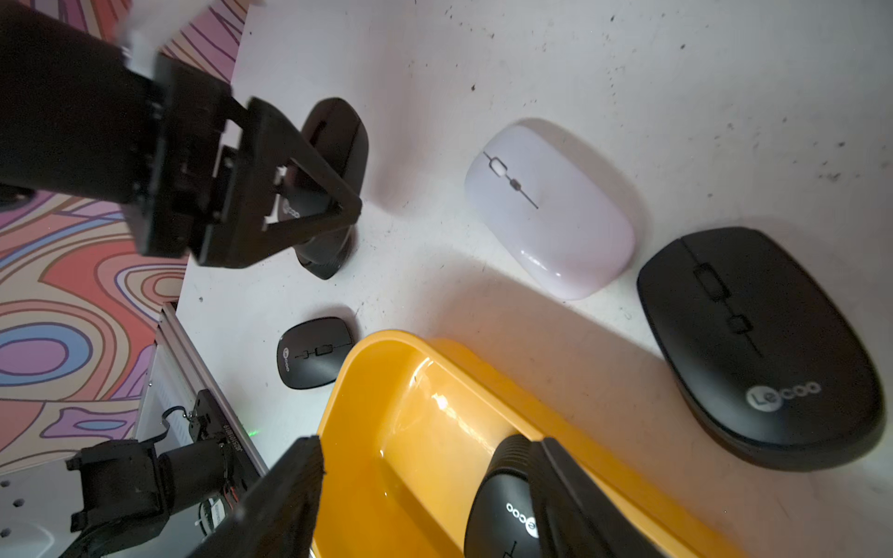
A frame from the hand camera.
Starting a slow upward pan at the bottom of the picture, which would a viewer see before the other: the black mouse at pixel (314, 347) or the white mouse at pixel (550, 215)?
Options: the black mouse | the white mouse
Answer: the black mouse
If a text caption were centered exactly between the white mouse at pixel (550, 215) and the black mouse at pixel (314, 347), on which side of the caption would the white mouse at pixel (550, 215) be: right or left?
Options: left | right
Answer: right
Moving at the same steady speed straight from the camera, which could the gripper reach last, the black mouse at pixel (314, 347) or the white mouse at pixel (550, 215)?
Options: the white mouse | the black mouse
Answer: the black mouse
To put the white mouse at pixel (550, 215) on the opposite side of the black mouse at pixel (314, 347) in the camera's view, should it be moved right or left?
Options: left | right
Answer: left
